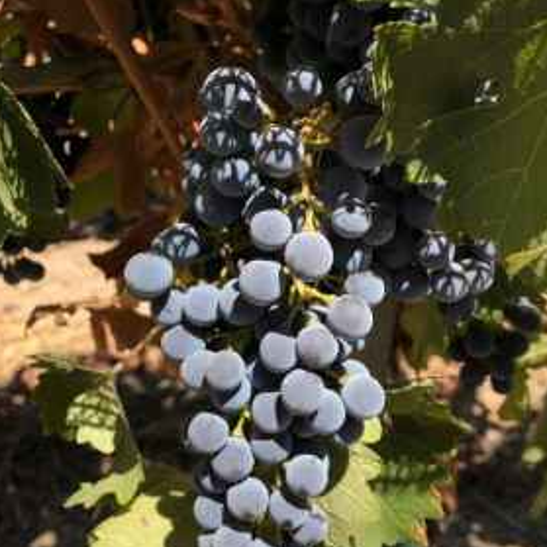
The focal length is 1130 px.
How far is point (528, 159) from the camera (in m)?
0.29
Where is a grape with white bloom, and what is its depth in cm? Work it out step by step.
Position in the image: (359, 144)
Edges: (353, 118), (369, 169)
Span in the image = √((369 - 353)² + (169 - 118)²) = 53 px
Actual span ≈ 1.4 cm
Depth = focal length · actual span / span in the image = 1130 · 1.4 / 53 = 29.8 cm
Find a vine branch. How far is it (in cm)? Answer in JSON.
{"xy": [126, 53], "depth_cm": 35.0}
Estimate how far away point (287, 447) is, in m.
0.30
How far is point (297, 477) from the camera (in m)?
0.29
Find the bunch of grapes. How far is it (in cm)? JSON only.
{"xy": [291, 285], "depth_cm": 29.4}
